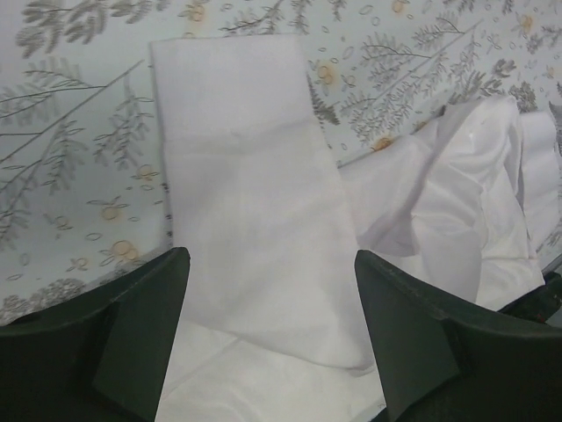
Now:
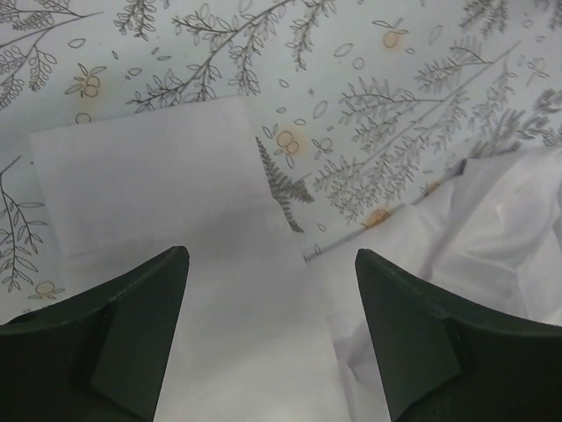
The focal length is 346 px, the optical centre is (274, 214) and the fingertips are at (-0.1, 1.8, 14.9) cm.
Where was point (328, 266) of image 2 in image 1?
[348, 176]
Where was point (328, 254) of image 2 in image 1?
[348, 167]
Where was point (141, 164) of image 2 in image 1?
[225, 77]
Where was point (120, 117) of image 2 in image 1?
[214, 38]
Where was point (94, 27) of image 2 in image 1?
out of view
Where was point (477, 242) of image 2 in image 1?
[456, 157]
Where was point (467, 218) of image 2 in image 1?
[449, 139]
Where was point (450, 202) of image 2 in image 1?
[435, 132]
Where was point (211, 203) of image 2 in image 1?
[271, 115]
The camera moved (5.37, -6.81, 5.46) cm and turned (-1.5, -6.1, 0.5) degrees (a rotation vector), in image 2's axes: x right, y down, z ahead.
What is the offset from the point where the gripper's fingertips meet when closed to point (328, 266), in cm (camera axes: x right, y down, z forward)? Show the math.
Match in image 1: (348, 176)
Lens distortion: small
Corrected for the turn = (348, 176) rotated by (1.5, 6.1, -0.5) degrees = (388, 165)
Parallax in y = 165 − 266 = -101 px
Pixels from centre = 165 − 214 = -49 px
Depth = (focal length × move down − pixels from centre × move ahead) ÷ parallax = (346 × (-6.81) − (-49) × 5.46) ÷ (-101) = (-2356.26 − (-267.54)) ÷ (-101) = -2088.72 ÷ (-101) = 20.7 cm
Right of the camera = (x − centre x) × depth ÷ focal length = (328 − 274) × 20.7 ÷ 346 = 3.2 cm
Down from the camera = (y − centre y) × depth ÷ focal length = (266 − 214) × 20.7 ÷ 346 = 3.1 cm
From the fingertips = (right, down, depth) − fingertips = (3.2, 3.1, 20.7) − (-0.1, 1.8, 14.9) = (3.3, 1.3, 5.8) cm
Between the fingers? no
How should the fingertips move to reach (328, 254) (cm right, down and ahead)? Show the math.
Match in image 1: (348, 167)
Lens distortion: small
Corrected for the turn = (348, 167) rotated by (1.5, 6.1, -0.5) degrees = (387, 155)
Parallax in y = 155 − 254 = -99 px
Pixels from centre = 155 − 214 = -59 px
Depth = (focal length × move down − pixels from centre × move ahead) ÷ parallax = (346 × (-6.81) − (-59) × 5.46) ÷ (-99) = (-2356.26 − (-322.14)) ÷ (-99) = -2034.12 ÷ (-99) = 20.5 cm
Right of the camera = (x − centre x) × depth ÷ focal length = (328 − 274) × 20.5 ÷ 346 = 3.2 cm
Down from the camera = (y − centre y) × depth ÷ focal length = (254 − 214) × 20.5 ÷ 346 = 2.4 cm
From the fingertips = (right, down, depth) − fingertips = (3.2, 2.4, 20.5) − (-0.1, 1.8, 14.9) = (3.3, 0.6, 5.6) cm
Between the fingers? no
